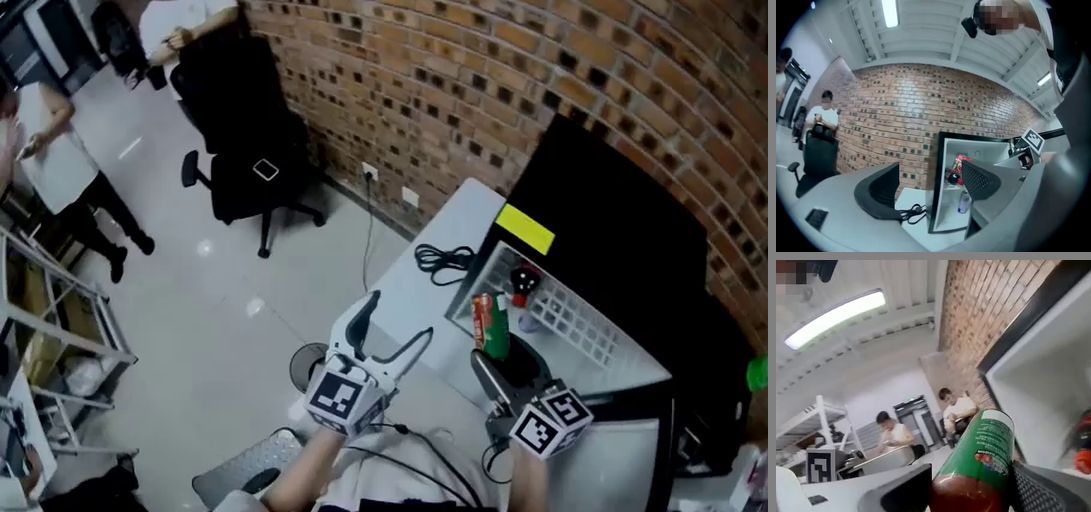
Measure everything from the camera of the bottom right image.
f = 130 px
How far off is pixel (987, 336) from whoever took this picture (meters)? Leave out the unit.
0.89
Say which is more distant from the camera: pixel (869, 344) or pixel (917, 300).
pixel (869, 344)
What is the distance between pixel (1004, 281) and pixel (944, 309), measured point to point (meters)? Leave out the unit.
1.12
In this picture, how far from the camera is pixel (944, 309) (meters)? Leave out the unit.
1.57
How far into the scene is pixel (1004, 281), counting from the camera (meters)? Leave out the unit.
0.54
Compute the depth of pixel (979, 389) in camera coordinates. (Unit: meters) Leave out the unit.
1.36
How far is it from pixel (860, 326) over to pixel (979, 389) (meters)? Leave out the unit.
1.94
